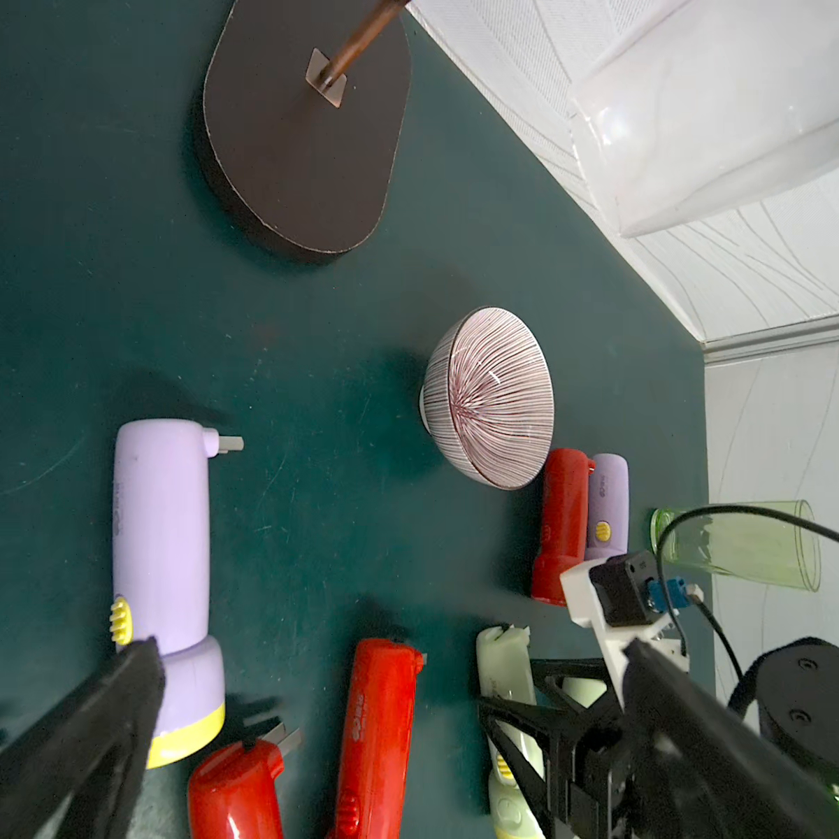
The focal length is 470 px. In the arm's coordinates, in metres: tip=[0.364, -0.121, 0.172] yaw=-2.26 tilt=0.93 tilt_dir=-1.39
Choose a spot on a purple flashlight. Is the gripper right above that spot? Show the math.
Purple flashlight: at (161, 538)
Going straight down, the gripper lands at: (187, 589)
Gap right in the picture ≈ -0.011 m
Gap up in the picture ≈ 0.020 m
Picture right, in the arm's axes = (cos(yaw), sin(yaw)) = (cos(-2.26), sin(-2.26)) = (-0.636, -0.772)
Picture up, in the arm's axes = (-sin(yaw), cos(yaw)) = (0.772, -0.636)
Move = gap right × picture right + gap up × picture up = -0.011 × (-0.636, -0.772) + 0.020 × (0.772, -0.636) = (0.022, -0.004) m
Target = tip + move = (0.364, -0.121) + (0.022, -0.004) = (0.386, -0.125) m
Distance to move = √(0.022² + (-0.004)²) = 0.022 m
Lined up (within 0.02 m)? 0.022 ≥ 0.02, so no
